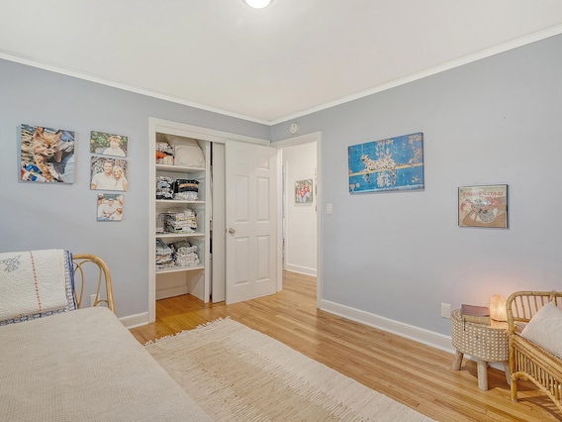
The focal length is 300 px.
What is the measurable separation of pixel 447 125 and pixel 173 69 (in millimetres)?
2456

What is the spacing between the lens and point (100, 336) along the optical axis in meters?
1.38

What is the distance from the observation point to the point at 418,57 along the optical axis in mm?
2425

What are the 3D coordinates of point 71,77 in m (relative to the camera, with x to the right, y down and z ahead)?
(-1.89, -1.20, 2.70)

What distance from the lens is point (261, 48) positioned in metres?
2.29

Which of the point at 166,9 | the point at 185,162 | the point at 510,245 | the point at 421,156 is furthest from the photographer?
the point at 185,162

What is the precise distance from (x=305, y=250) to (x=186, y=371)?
11.7 ft

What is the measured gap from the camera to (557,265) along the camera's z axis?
2.01 meters

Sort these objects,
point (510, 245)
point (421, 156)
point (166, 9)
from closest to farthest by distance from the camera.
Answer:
point (166, 9) < point (510, 245) < point (421, 156)

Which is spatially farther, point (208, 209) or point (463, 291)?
point (208, 209)

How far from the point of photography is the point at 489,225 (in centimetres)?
229

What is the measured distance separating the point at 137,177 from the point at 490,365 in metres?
3.56

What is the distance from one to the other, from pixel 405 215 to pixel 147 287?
2.73m

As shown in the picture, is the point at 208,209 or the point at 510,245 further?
the point at 208,209

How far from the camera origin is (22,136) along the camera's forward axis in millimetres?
2452

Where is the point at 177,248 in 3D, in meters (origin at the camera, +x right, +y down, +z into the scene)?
(-1.39, 0.50, 4.00)

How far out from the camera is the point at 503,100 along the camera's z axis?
2231 millimetres

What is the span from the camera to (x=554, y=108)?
2.02 metres

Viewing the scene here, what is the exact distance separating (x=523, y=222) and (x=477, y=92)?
1075 mm

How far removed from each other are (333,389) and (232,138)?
3012 millimetres

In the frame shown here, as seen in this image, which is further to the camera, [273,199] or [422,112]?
[273,199]

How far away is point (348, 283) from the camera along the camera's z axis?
3.29 meters

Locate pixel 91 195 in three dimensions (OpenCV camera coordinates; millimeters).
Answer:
(-1779, -144, 2803)
